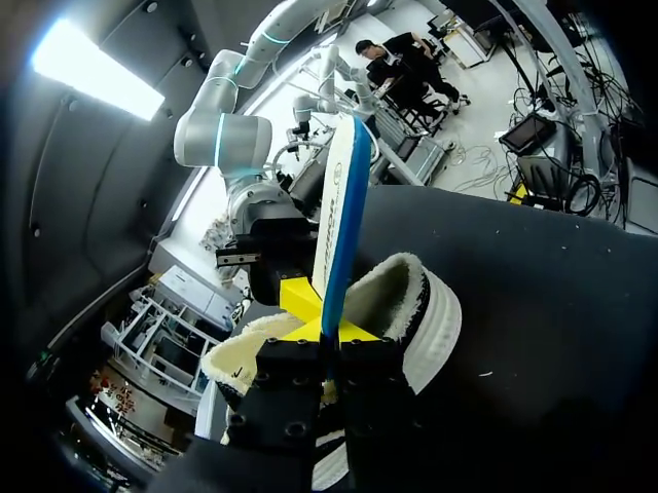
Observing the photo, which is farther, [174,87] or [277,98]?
[277,98]

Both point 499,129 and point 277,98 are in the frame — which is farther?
point 277,98

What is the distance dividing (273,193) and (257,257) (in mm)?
111

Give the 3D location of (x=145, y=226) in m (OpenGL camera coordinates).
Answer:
(-3.914, 0.314, -3.341)

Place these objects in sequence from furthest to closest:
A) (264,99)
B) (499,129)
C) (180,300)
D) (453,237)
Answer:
(264,99) > (180,300) > (499,129) > (453,237)

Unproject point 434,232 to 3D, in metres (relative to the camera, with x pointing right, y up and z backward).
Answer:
(0.104, 0.009, -0.201)

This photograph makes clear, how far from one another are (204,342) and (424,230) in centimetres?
386.1

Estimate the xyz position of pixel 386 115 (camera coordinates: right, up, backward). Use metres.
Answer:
(0.471, 1.080, -1.600)

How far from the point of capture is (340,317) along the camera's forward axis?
0.11 metres

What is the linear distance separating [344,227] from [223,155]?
0.943 feet

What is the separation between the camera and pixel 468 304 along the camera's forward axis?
0.419ft

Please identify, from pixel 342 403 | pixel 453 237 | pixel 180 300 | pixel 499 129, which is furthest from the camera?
pixel 180 300

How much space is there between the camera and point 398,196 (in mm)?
305

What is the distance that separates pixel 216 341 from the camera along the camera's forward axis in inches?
117.37

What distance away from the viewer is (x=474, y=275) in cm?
13.6

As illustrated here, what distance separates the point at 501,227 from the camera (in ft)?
0.44

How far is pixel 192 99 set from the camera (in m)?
2.66

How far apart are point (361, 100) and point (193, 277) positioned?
176.08 inches

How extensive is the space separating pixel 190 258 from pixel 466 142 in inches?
206.11

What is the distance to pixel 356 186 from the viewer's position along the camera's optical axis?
8.8 cm

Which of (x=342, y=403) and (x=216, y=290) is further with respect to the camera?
(x=216, y=290)

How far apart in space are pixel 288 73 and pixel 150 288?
5157mm

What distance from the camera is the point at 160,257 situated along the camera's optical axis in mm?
3711
